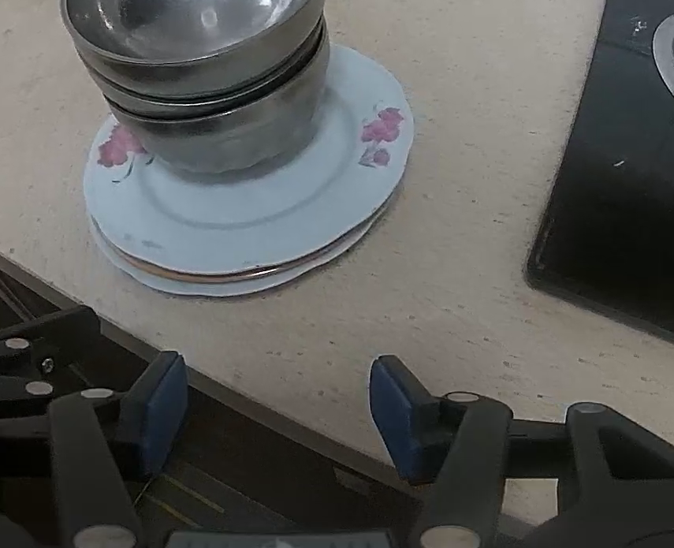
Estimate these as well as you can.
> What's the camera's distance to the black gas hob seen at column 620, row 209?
Approx. 284 millimetres.
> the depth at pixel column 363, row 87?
Approx. 311 millimetres.
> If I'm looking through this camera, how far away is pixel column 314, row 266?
Approx. 273 millimetres.
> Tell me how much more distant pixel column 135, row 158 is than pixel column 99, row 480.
Approx. 241 millimetres.
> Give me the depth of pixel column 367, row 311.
Approx. 274 millimetres.
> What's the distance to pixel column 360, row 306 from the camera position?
Approx. 275 millimetres.
